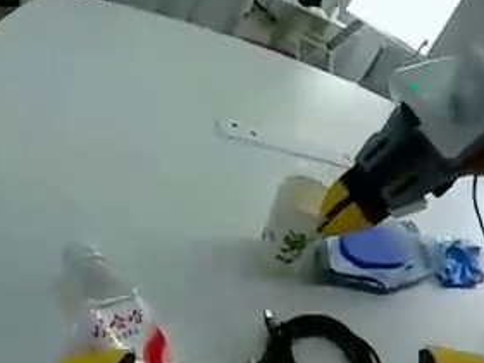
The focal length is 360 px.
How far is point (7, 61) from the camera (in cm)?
41.5
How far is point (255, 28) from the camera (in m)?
4.833
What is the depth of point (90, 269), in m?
0.220
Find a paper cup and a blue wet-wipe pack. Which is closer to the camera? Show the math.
Paper cup: at (291, 234), depth ~ 33.3 cm
Blue wet-wipe pack: at (460, 269), depth ~ 52.6 cm
Compare the depths: 33.3 < 52.6
Answer: paper cup
